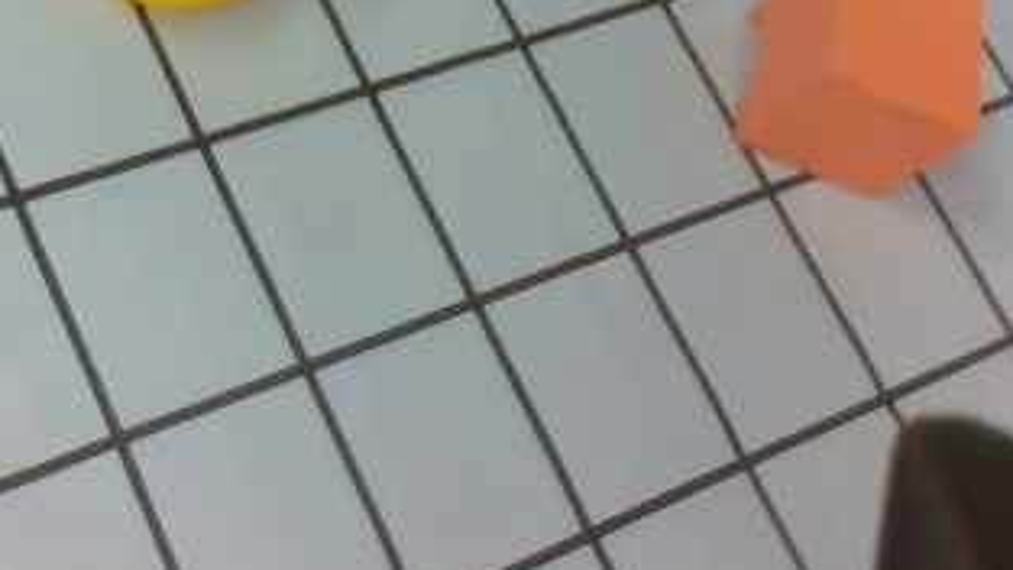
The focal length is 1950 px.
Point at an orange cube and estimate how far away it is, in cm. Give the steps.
Position in the image: (865, 66)
Edges: (752, 22), (978, 119)
Span in the image = sqrt((978 - 752)^2 + (119 - 22)^2) = 246 px
Real span ≈ 5.3 cm
Depth = focal length * real span / span in the image = 1950 * 5.3 / 246 = 42.0 cm
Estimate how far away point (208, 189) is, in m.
0.380
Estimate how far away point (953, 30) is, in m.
0.417
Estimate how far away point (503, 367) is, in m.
0.385
